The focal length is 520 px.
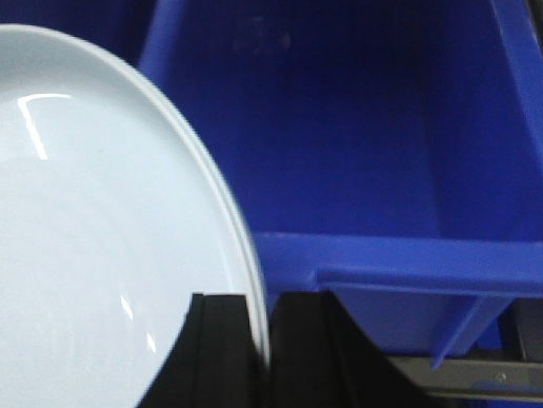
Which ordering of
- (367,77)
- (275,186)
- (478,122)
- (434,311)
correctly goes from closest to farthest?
(434,311), (478,122), (275,186), (367,77)

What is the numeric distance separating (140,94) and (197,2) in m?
0.530

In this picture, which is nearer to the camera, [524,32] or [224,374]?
[224,374]

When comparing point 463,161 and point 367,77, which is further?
point 367,77

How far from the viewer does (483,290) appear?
0.218 metres

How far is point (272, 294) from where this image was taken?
223 mm

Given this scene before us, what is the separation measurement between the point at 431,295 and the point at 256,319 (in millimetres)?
175

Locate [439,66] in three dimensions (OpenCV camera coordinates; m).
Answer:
(0.137, -0.113, 0.428)

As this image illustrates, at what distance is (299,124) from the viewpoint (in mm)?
492

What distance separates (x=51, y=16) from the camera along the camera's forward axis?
16.56 inches

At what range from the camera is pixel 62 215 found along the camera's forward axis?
0.488 feet

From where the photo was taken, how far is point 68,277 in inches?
5.78

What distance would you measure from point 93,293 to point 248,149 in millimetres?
349

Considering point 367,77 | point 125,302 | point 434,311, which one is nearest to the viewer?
point 125,302

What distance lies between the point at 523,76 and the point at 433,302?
4.81 inches

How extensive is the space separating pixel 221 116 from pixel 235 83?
46 mm

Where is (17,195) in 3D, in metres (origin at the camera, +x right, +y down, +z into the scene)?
(-0.075, -0.003, 0.154)

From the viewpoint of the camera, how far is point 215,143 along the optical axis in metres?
0.491

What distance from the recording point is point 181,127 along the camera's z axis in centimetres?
12.1

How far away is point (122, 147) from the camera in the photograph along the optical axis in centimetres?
14.2

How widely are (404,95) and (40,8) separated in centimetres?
32.7

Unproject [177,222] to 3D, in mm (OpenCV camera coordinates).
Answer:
(-25, 5, 136)

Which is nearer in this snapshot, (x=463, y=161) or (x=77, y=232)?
(x=77, y=232)
